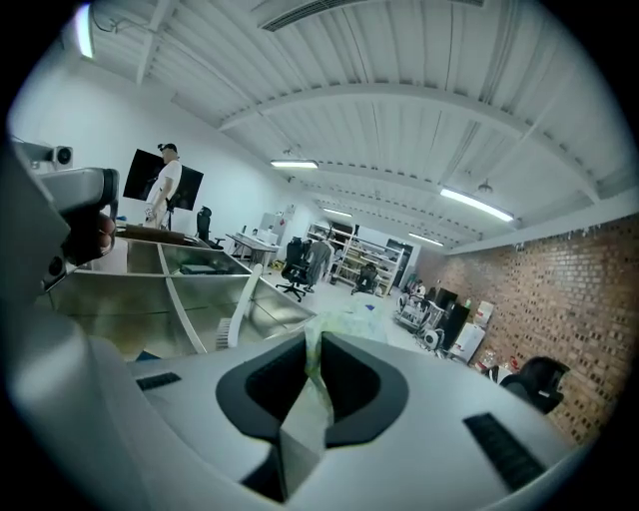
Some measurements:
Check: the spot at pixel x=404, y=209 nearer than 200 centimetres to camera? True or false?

false

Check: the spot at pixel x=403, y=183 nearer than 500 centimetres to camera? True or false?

true

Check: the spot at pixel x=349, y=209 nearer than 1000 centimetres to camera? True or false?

true

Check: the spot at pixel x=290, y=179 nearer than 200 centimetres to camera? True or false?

false

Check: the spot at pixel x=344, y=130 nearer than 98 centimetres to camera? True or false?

false

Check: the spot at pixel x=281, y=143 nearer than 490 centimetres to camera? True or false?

true

